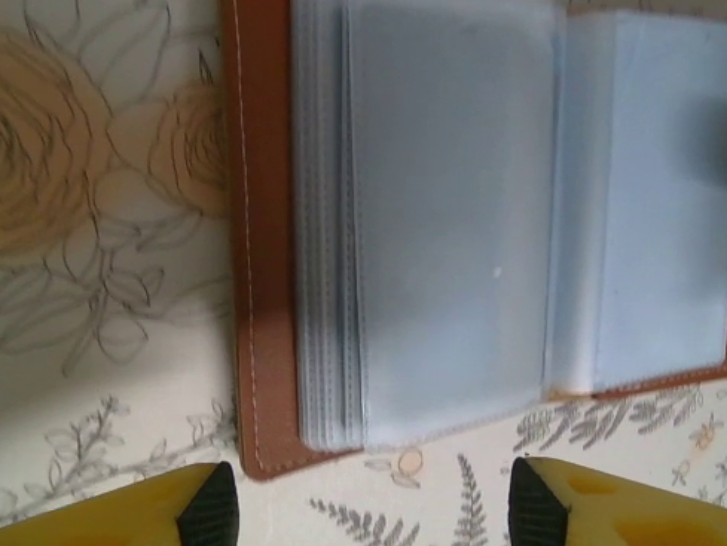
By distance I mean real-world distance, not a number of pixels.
distance the point at (665, 101) to the point at (443, 417): 9.7 cm.
depth of the point at (714, 37): 14.7 cm.
distance camera to the point at (665, 101): 14.5 cm.
depth diff the point at (443, 417) - the point at (42, 438): 2.4 cm.
the point at (641, 66) z distance from camera: 14.0 cm.
the point at (31, 308) camera depth: 10.5 cm.
